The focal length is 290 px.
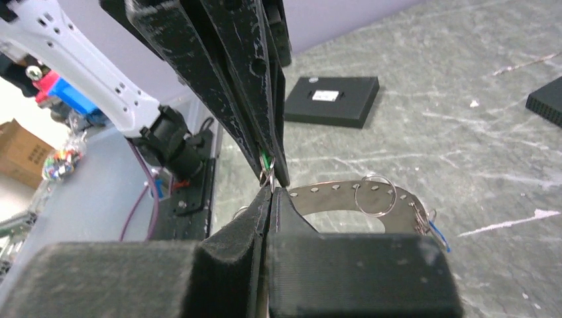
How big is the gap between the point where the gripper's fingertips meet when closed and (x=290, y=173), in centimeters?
32.4

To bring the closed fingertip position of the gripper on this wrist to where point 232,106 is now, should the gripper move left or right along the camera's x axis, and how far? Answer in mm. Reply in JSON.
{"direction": "left", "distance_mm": 22}

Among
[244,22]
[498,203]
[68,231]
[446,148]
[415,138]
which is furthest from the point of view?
[68,231]

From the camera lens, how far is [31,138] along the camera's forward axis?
7.372 feet

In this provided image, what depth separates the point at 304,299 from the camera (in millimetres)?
30

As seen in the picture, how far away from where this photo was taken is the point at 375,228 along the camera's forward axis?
1.190 ft

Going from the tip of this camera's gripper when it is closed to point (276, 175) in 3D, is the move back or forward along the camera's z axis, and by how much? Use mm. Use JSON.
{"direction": "forward", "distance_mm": 28}

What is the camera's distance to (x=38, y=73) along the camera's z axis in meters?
1.126

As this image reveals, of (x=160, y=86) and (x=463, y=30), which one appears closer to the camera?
(x=463, y=30)

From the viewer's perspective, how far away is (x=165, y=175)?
587 millimetres

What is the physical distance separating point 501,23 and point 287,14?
40.4 cm

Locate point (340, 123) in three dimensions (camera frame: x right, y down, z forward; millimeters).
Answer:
(91, -57, 482)

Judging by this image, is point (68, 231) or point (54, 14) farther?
point (68, 231)

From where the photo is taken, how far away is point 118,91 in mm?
408

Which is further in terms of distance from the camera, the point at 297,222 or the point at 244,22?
the point at 244,22

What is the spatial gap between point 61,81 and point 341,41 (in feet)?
2.876

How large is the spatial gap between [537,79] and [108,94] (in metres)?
0.602

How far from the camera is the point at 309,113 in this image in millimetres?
506

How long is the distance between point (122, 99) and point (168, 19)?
13.90 inches

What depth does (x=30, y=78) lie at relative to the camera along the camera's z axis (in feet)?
3.938

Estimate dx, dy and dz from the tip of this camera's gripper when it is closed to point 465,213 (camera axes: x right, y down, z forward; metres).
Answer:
(0.215, 0.047, 0.184)

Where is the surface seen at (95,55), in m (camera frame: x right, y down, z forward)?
(-0.252, -0.134, 0.376)

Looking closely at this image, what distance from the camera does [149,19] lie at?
0.362ft

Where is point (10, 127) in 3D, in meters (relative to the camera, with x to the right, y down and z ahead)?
(-2.066, -0.226, 2.131)

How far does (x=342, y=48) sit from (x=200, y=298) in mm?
661

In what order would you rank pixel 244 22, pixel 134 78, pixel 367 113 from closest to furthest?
pixel 244 22, pixel 367 113, pixel 134 78

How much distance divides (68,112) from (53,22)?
117.7 cm
